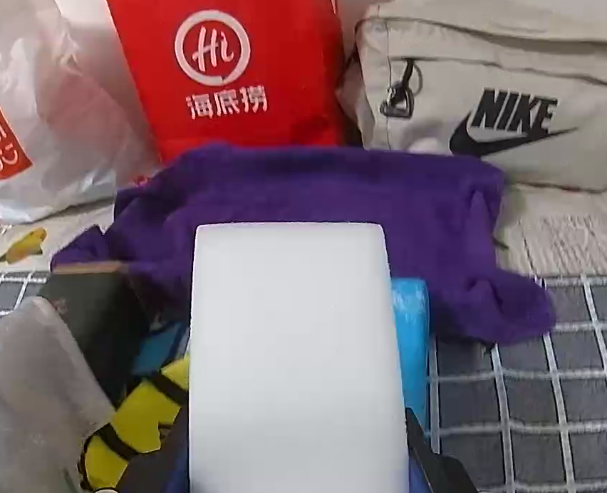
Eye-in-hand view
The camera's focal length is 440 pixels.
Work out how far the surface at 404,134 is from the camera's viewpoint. 43.2 cm.
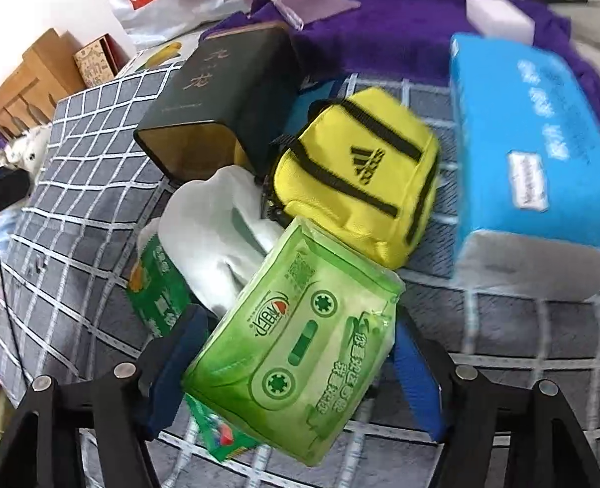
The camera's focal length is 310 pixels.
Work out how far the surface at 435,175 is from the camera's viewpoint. 16.0 cm.
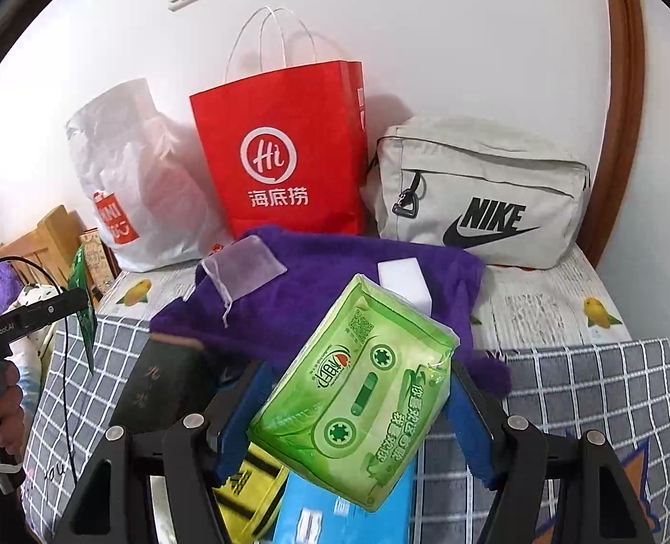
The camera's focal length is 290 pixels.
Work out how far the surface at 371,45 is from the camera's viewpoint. 36.6 cm.
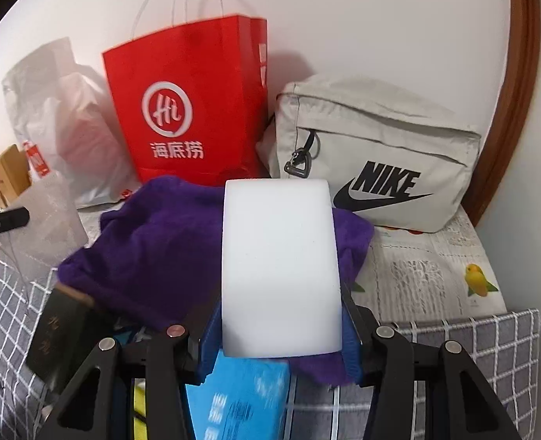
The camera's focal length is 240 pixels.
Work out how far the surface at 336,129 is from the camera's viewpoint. 28.0 cm.
